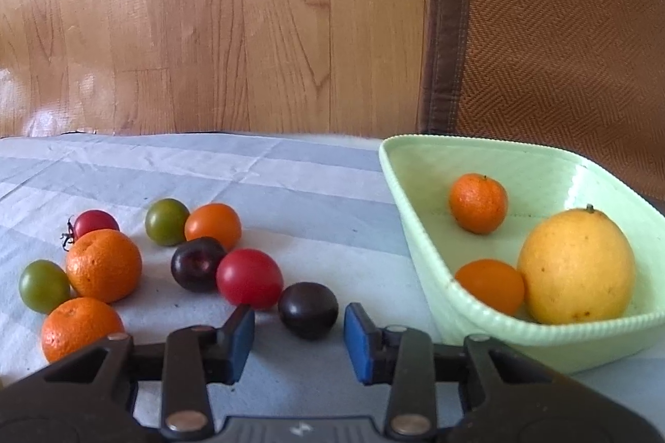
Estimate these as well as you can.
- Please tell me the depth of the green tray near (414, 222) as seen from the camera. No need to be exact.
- Relative to the camera, the green tray near (414, 222) sits at a depth of 0.14 m.
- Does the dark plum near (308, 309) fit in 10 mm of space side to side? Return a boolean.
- false
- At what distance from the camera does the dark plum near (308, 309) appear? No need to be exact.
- The estimated depth of the dark plum near (308, 309) from the camera is 0.15 m.
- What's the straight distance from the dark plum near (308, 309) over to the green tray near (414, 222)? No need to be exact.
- distance from the dark plum near (308, 309) to the green tray near (414, 222) is roughly 0.06 m
